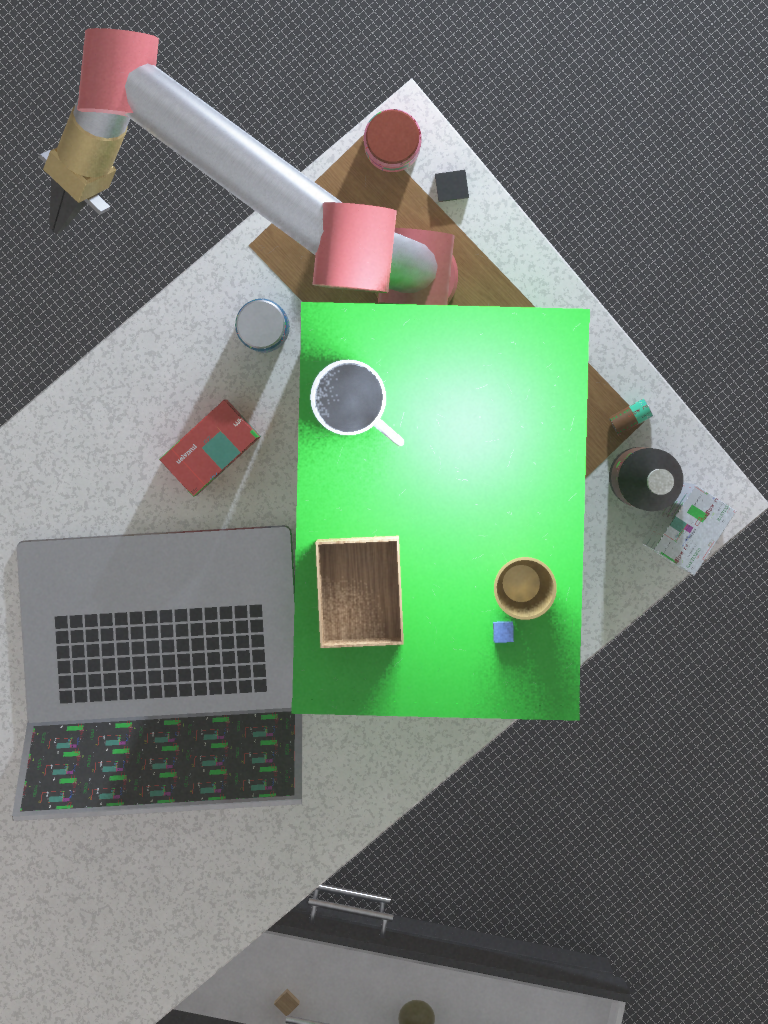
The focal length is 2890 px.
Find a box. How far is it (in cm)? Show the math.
Location: (210, 447)
Opposite edges: (176, 478), (243, 417)
Span in pixels = sqrt((243 - 176)^2 + (478 - 417)^2) = 91 px
Real span ≈ 11.3 cm
Depth = focal length * real span / span in pixels = 2890 * 11.3 / 91 = 358.9 cm
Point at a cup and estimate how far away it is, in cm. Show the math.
Location: (525, 588)
Opposite edges: (503, 610), (547, 566)
Span in pixels = sqrt((547 - 503)^2 + (610 - 566)^2) = 62 px
Real span ≈ 6.6 cm
Depth = focal length * real span / span in pixels = 2890 * 6.6 / 62 = 307.6 cm
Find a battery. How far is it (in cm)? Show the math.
Location: (630, 416)
Opposite edges: (613, 426), (648, 406)
Span in pixels = sqrt((648 - 613)^2 + (426 - 406)^2) = 40 px
Real span ≈ 5.2 cm
Depth = focal length * real span / span in pixels = 2890 * 5.2 / 40 = 375.7 cm
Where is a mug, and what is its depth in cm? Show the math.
Location: (350, 399)
Opposite edges: (319, 421), (385, 397)
Span in pixels = sqrt((385 - 319)^2 + (421 - 397)^2) = 70 px
Real span ≈ 7.6 cm
Depth = focal length * real span / span in pixels = 2890 * 7.6 / 70 = 313.8 cm
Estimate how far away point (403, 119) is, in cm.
355.5
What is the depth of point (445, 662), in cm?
313.5
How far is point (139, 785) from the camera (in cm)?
352.3
